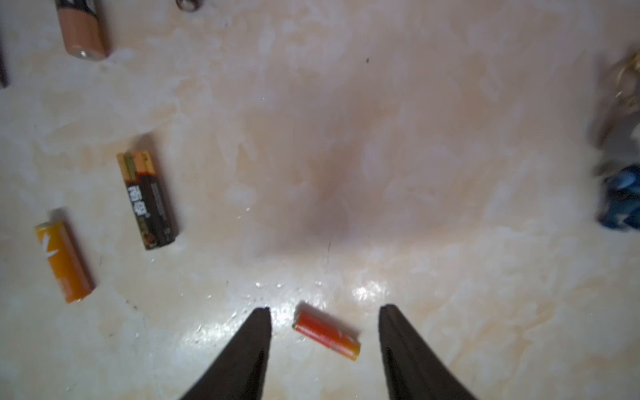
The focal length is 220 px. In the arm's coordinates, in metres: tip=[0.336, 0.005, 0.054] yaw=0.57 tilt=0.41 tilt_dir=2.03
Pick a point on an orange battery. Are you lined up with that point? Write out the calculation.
Orange battery: pixel (314, 328)
Spot straight below the gripper: (320, 280)
Offset right in the image ≈ -0.004 m
Offset up in the image ≈ -0.026 m
Image right, in the arm's axes = (cos(yaw), sin(yaw)) = (cos(0.57), sin(0.57)) = (0.842, 0.540)
Image up, in the arm's axes = (-sin(yaw), cos(yaw)) = (-0.540, 0.842)
Move = offset right · image right + offset up · image up = -0.004 · (0.842, 0.540) + (-0.026) · (-0.540, 0.842) = (0.011, -0.024) m
Goal = tip + move = (0.336, 0.005) + (0.011, -0.024) = (0.347, -0.019) m
Distance to move = √(0.011² + (-0.024)²) = 0.026 m
Lined up (within 0.02 m)? 0.026 ≥ 0.02, so no
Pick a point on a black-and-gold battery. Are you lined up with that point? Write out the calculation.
Black-and-gold battery: pixel (136, 167)
Spot straight below the gripper: (320, 280)
Offset right in the image ≈ -0.098 m
Offset up in the image ≈ 0.064 m
Image right, in the arm's axes = (cos(yaw), sin(yaw)) = (cos(0.57), sin(0.57)) = (0.842, 0.540)
Image up, in the arm's axes = (-sin(yaw), cos(yaw)) = (-0.540, 0.842)
Move = offset right · image right + offset up · image up = -0.098 · (0.842, 0.540) + 0.064 · (-0.540, 0.842) = (-0.117, 0.001) m
Goal = tip + move = (0.336, 0.005) + (-0.117, 0.001) = (0.219, 0.006) m
Distance to move = √((-0.117)² + 0.001²) = 0.117 m
Lined up (within 0.02 m)? 0.117 ≥ 0.02, so no
